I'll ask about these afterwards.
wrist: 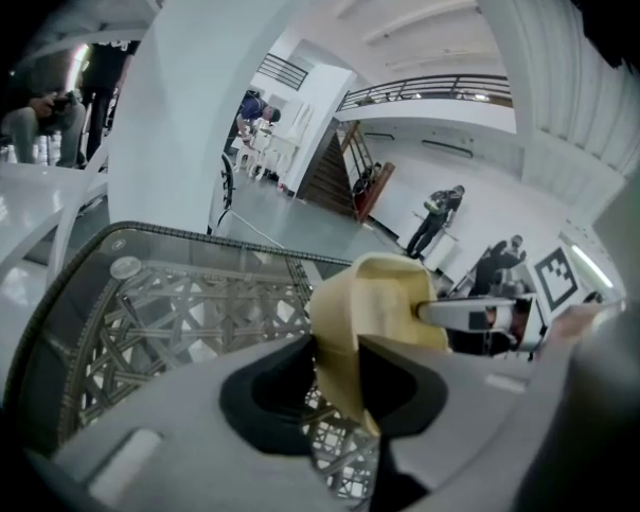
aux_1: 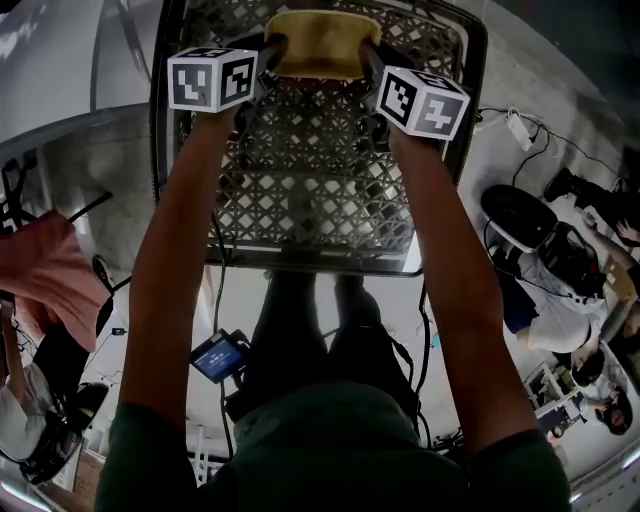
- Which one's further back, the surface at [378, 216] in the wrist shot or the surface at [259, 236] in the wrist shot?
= surface at [378, 216] in the wrist shot
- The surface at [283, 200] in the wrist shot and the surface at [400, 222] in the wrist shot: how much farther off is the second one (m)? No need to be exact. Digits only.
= 1.7
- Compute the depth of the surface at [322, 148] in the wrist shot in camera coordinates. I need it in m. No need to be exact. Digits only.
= 2.0
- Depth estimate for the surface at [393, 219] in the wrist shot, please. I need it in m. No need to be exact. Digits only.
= 3.6
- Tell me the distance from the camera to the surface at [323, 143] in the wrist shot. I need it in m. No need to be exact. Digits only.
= 1.9
